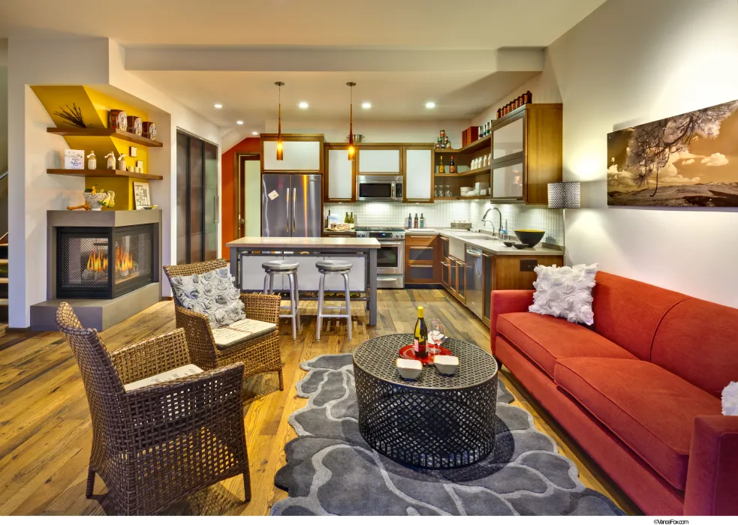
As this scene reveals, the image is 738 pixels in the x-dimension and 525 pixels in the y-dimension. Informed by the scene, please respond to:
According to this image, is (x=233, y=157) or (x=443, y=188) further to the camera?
(x=233, y=157)

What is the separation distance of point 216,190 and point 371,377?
21.7 feet

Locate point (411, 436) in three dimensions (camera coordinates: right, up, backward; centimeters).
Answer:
(20, -85, -231)

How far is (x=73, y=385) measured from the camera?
3.31 meters

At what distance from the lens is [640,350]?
275cm

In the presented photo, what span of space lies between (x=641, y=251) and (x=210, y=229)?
6.50 meters

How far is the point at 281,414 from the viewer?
9.46 feet

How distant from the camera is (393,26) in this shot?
4293 millimetres

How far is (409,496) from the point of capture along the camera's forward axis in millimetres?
2025

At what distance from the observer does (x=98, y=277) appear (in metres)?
5.09

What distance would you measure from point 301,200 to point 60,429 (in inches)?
204

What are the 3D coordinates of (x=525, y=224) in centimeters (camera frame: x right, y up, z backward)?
(180, 44, -547)

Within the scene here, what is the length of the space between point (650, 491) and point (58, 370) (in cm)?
385

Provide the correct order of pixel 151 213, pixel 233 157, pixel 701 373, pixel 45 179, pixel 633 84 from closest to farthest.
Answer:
1. pixel 701 373
2. pixel 633 84
3. pixel 45 179
4. pixel 151 213
5. pixel 233 157

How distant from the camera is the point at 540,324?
3.23 m

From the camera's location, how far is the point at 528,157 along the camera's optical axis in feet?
14.8

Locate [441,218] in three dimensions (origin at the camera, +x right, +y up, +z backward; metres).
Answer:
(1.22, 0.74, -8.09)

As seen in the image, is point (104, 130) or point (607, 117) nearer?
point (607, 117)

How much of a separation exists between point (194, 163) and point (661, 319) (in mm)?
6489

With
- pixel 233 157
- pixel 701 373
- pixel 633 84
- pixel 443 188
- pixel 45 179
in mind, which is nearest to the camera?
pixel 701 373

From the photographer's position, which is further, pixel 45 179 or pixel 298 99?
pixel 298 99

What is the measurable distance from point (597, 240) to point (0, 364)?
189 inches

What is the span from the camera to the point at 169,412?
1.80 m
